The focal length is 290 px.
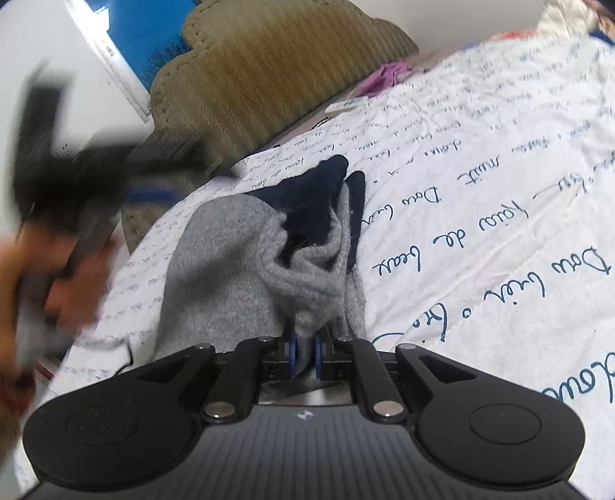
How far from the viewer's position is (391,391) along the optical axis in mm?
62

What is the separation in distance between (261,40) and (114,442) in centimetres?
145.4

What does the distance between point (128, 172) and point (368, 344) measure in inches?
6.00

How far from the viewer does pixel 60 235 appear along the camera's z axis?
134mm

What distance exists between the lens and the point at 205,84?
3.211 feet

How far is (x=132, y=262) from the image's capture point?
0.675 meters

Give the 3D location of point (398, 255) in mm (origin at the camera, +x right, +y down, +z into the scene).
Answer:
(67, -1, 200)

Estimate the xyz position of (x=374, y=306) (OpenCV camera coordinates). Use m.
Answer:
(0.044, 0.032, 0.176)

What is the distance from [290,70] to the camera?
1.154 m

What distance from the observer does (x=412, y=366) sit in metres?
0.074

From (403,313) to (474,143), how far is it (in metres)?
0.207

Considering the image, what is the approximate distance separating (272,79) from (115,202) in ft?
4.061

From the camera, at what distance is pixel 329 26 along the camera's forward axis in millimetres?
1201

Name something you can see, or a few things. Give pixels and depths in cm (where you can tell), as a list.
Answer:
- white bedspread (481, 215): 17.6 cm
- grey ribbed cuff (304, 292)

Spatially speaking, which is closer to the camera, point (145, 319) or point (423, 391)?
point (423, 391)

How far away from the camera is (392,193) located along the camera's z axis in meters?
0.263

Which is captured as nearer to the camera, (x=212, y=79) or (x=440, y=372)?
(x=440, y=372)
